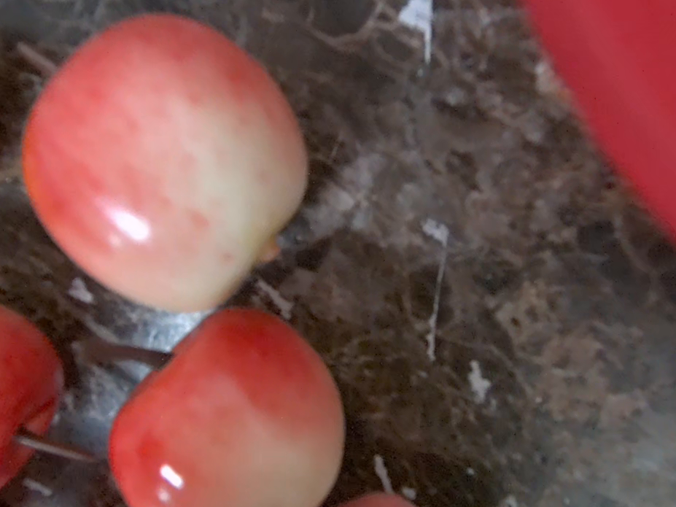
### Is point (x=456, y=324) out past 16 cm from the camera? Write 1 for yes and 0 for no.
0

### Tell me the distance from the viewpoint to point (x=234, y=233). Measure in centimetres. No need to be exact.
6

### Camera-wise, point (x=277, y=229) or point (x=124, y=394), which is closer?
point (x=277, y=229)

### From where this photo was taken, how far away is point (x=92, y=302) in centimetres? No need to be exact.
10

### quick q: point (x=243, y=6) under 19 cm from the cam? Write 1 for yes and 0 for no.
1

### So how far away from us is point (x=364, y=389) in this picture in centimetres? No need to be exact.
9

